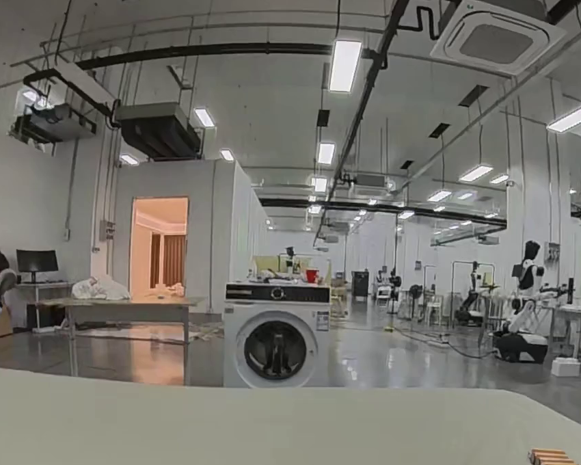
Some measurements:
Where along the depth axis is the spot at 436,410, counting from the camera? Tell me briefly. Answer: Estimated at 2.7 feet.
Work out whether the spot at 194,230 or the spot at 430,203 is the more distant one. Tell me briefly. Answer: The spot at 430,203 lies farther out.
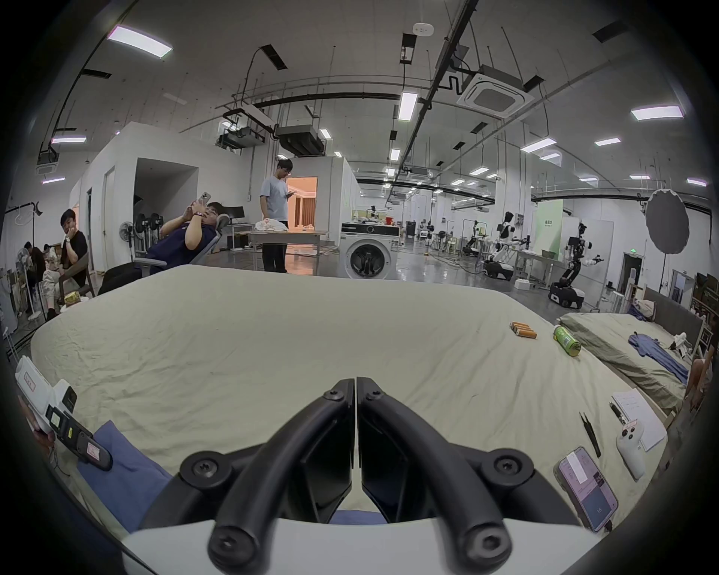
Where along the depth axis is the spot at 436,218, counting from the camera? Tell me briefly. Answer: Estimated at 24.4 feet.
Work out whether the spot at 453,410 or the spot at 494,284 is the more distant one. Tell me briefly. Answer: The spot at 494,284 lies farther out.
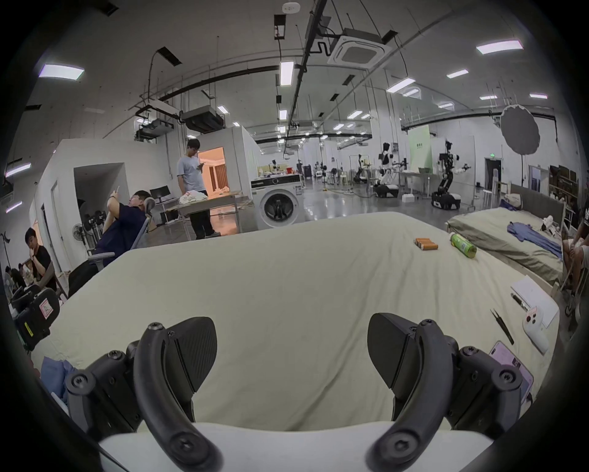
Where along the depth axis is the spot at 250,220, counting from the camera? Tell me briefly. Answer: Estimated at 12.4 feet.
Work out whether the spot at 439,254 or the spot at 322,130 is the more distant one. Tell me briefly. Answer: The spot at 322,130 lies farther out.
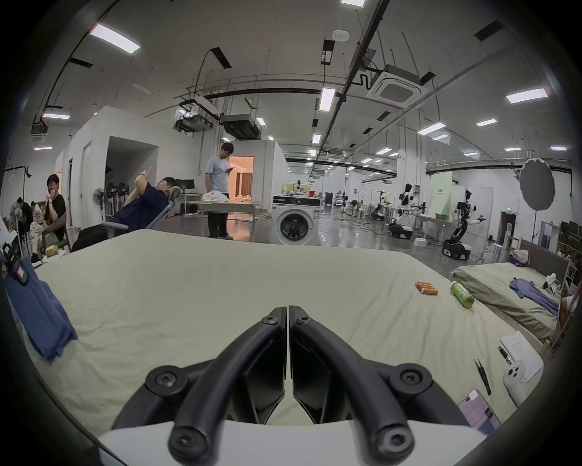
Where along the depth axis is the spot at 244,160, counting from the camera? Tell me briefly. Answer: Estimated at 22.9 feet.
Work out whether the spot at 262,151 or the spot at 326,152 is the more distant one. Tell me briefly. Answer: The spot at 326,152 lies farther out.
